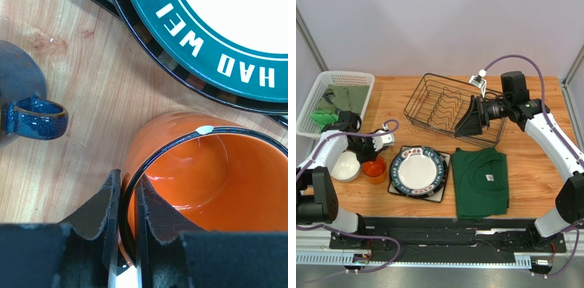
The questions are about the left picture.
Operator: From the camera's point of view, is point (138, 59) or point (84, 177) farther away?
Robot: point (84, 177)
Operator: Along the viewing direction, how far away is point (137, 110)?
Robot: 19.7 centimetres
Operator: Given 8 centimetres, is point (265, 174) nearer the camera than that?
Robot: no
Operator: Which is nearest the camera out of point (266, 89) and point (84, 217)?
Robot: point (84, 217)
